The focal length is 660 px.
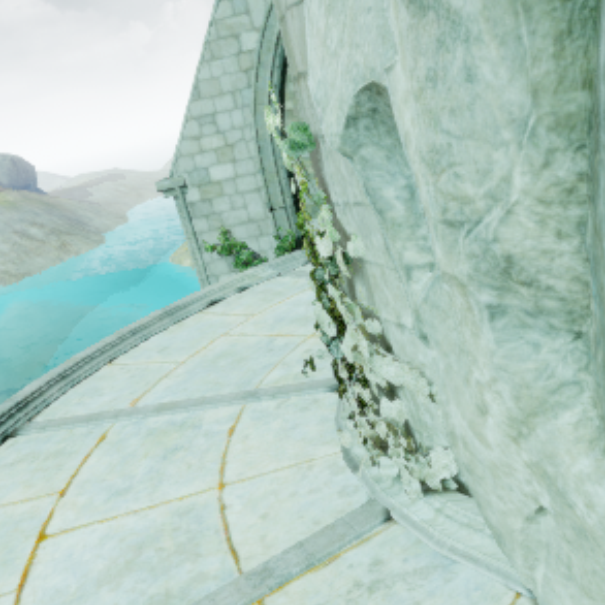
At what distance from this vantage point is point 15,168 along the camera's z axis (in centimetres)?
6308

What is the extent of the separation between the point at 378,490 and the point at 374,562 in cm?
65

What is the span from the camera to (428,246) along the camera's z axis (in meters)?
3.16

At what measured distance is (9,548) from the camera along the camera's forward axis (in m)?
5.19

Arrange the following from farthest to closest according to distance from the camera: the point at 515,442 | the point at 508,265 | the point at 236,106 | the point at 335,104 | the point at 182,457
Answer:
the point at 236,106, the point at 182,457, the point at 335,104, the point at 515,442, the point at 508,265

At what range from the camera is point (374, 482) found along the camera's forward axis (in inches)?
182

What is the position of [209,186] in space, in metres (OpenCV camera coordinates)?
(-1.73, -2.21, 12.66)

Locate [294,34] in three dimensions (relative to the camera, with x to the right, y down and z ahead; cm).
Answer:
(-4, -167, 409)

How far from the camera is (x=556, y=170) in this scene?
192 cm

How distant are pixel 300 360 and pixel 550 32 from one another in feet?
19.0

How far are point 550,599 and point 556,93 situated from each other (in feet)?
8.04

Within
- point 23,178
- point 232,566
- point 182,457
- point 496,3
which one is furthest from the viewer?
point 23,178

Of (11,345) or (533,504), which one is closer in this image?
(533,504)

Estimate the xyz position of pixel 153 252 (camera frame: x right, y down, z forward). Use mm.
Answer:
(-12740, -4341, 58070)

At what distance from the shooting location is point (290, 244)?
41.1 ft

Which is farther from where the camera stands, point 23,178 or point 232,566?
point 23,178

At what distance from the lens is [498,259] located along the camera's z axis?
2246 millimetres

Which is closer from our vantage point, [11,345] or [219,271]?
[219,271]

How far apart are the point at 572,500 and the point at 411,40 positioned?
1.85 metres

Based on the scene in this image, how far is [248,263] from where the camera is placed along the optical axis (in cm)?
1303

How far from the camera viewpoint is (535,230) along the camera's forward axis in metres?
2.09

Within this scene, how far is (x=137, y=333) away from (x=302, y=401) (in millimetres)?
3958

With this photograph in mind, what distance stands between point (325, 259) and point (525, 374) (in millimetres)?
1966
